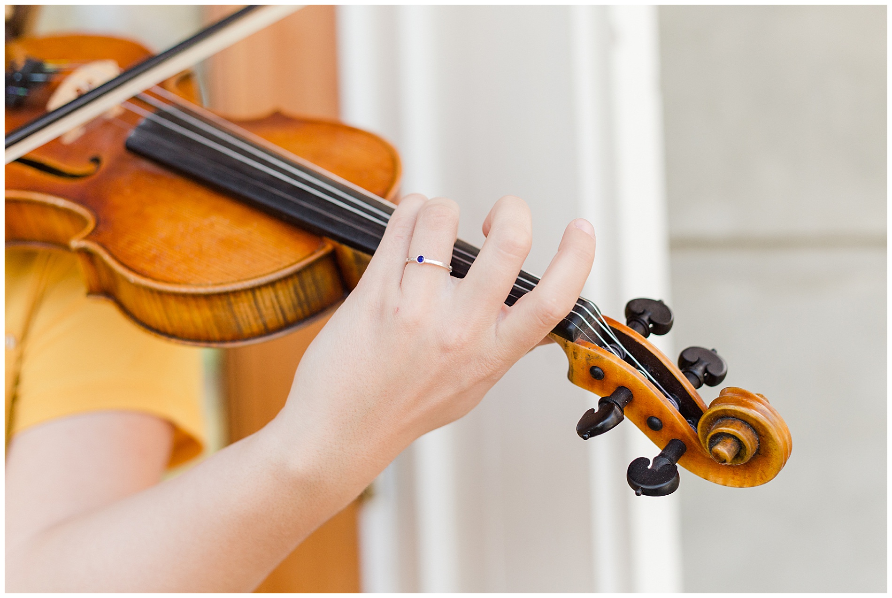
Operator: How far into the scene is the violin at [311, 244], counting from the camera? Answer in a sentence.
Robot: That's 38.9 centimetres.
